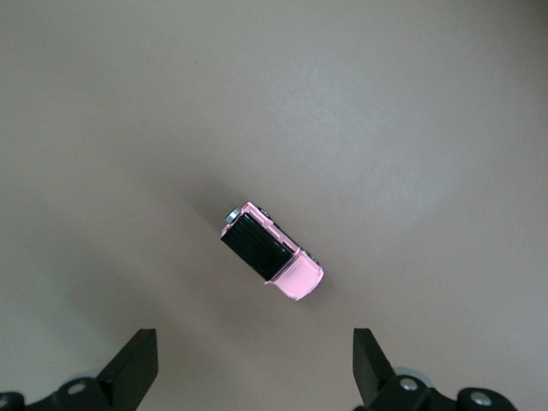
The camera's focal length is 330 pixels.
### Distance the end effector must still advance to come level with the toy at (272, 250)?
19.1 centimeters.

